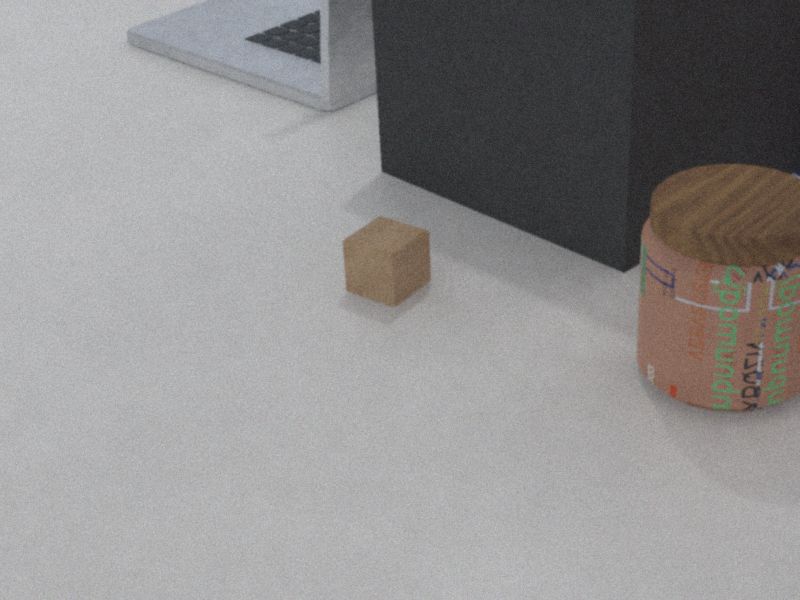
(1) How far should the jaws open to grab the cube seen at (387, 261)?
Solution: 4.7 centimetres.
